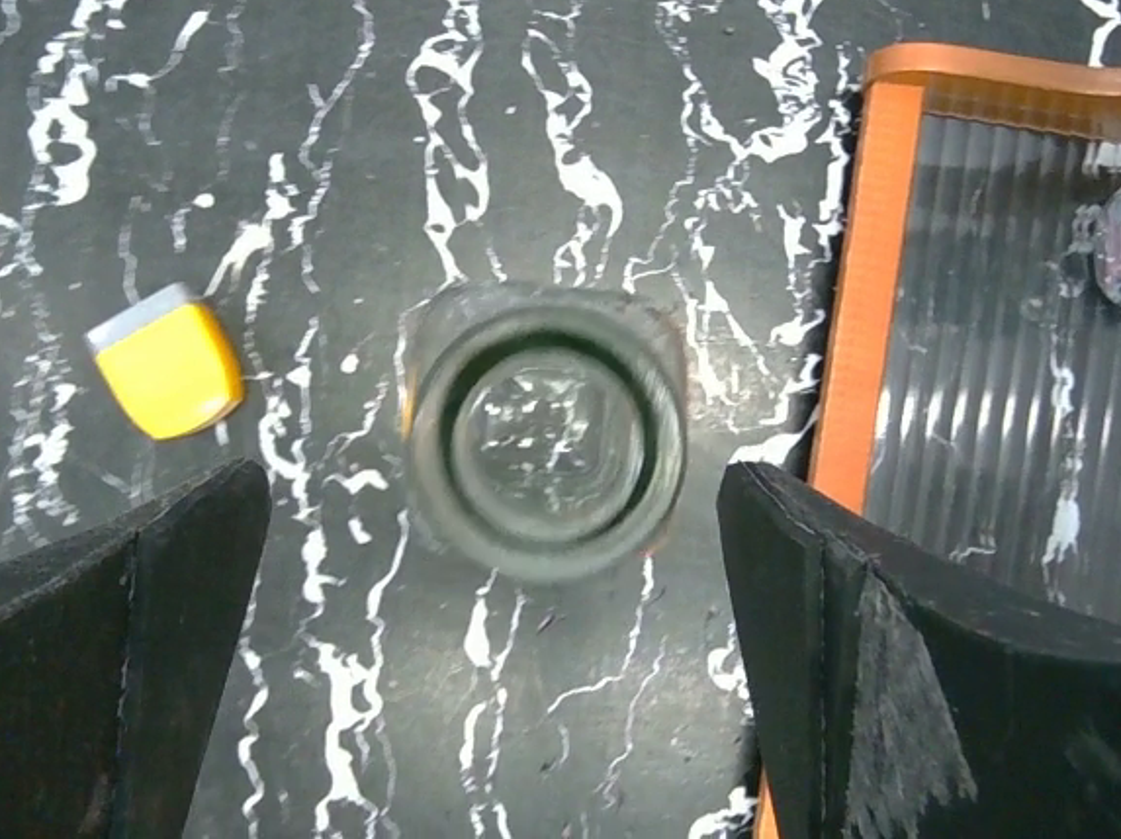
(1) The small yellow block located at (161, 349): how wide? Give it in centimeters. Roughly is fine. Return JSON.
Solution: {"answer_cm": 5}
